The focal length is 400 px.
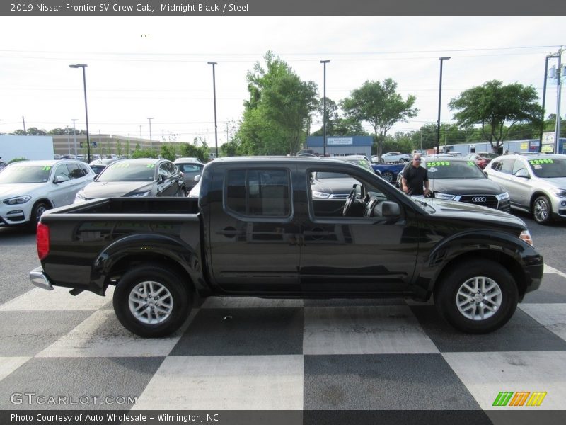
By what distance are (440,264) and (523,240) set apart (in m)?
0.93

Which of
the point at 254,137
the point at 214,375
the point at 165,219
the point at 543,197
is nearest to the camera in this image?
the point at 214,375

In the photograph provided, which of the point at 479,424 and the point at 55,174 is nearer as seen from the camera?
the point at 479,424

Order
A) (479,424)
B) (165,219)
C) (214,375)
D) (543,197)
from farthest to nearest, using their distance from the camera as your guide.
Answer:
(543,197)
(165,219)
(214,375)
(479,424)

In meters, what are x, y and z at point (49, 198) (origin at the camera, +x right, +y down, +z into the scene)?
(-5.89, -0.35, 10.16)

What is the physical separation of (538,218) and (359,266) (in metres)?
8.05

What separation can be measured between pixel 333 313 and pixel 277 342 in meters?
1.01

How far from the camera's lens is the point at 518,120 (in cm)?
4178

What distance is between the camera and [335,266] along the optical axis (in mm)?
4105

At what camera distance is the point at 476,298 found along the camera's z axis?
13.4 ft

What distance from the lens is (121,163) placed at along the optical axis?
462 inches

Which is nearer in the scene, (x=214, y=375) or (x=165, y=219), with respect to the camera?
(x=214, y=375)

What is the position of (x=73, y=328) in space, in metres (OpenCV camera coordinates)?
(-2.33, 1.29, 4.50)

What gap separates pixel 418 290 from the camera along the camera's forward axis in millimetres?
4156

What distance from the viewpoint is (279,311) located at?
493 cm

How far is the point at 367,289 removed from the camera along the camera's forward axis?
4180mm

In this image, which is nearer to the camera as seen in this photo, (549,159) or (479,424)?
(479,424)

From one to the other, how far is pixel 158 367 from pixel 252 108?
50.9m

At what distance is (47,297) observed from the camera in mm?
5516

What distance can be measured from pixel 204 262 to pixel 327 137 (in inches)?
2215

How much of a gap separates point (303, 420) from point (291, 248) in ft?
5.40

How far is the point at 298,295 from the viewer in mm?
4215

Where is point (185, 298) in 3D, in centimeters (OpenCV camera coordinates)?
(-100, 88, 413)
